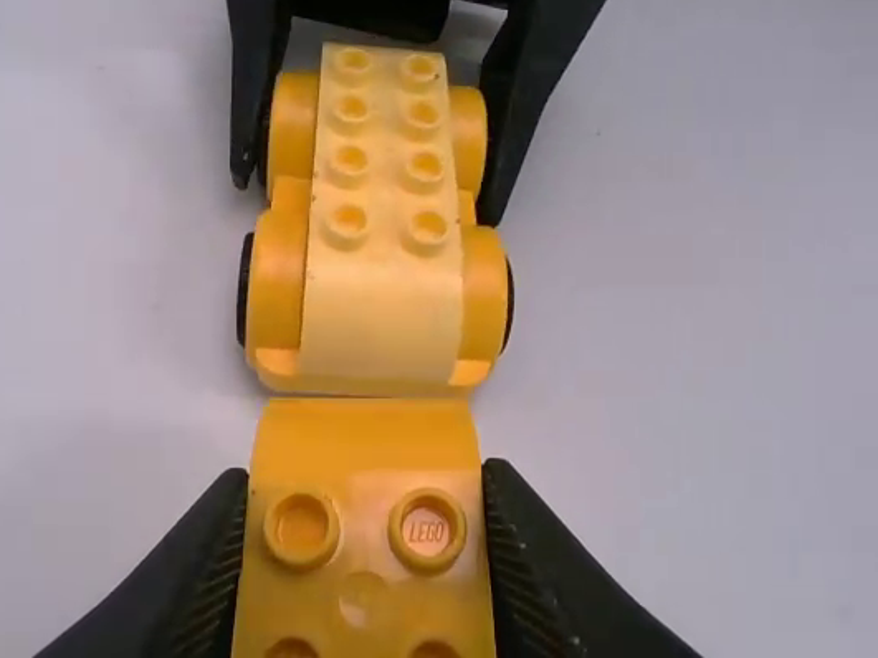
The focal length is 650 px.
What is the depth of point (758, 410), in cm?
16.3
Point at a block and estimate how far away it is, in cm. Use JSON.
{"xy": [366, 562], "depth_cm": 7.9}
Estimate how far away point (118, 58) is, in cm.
20.7
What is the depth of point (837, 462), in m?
0.158
